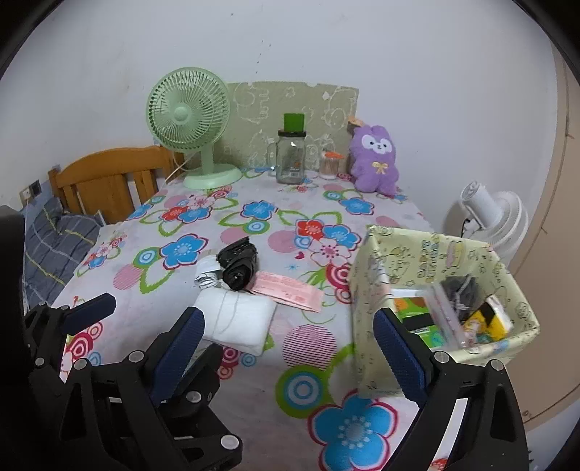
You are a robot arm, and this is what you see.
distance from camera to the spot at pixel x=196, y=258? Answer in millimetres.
329 mm, roughly.
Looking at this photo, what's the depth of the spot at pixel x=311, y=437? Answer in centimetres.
About 14.3 cm from the camera.
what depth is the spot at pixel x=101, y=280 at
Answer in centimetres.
Around 27.2 cm.
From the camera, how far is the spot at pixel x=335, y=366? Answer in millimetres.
That's 203 mm.
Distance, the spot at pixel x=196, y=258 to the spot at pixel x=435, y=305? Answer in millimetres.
340 mm or so.
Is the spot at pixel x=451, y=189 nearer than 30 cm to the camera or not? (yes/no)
no
